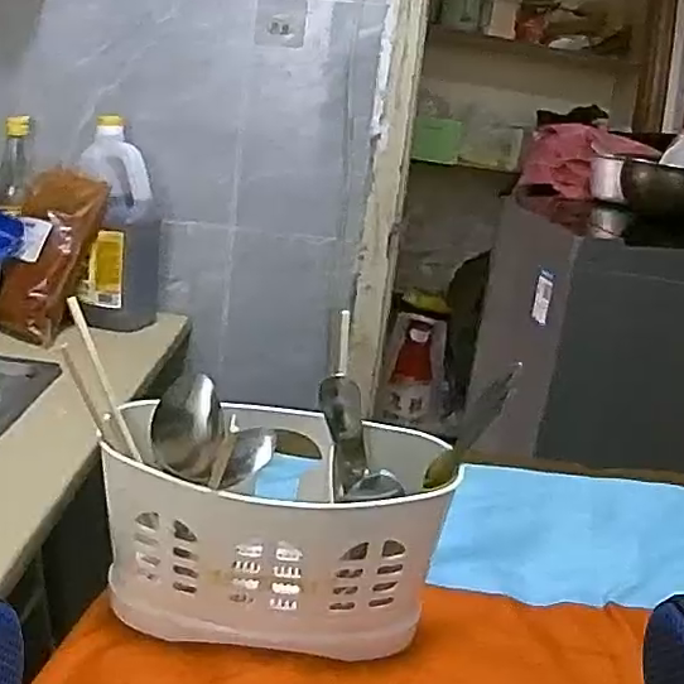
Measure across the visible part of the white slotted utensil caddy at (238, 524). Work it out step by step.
Real size ≈ 17.6 cm
Edges: (108, 510), (433, 547)
Apparent size = √((433 − 108)² + (547 − 510)²) = 327 px
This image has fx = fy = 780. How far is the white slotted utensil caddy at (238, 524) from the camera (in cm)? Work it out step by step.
Depth = focal length × real size ÷ apparent size = 780 × 17.6 ÷ 327 = 42.0 cm
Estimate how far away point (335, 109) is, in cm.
90.9
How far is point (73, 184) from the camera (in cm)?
86.0
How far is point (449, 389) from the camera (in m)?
2.046
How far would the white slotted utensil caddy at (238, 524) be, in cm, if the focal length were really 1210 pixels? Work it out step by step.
Depth = focal length × real size ÷ apparent size = 1210 × 17.6 ÷ 327 = 65.1 cm
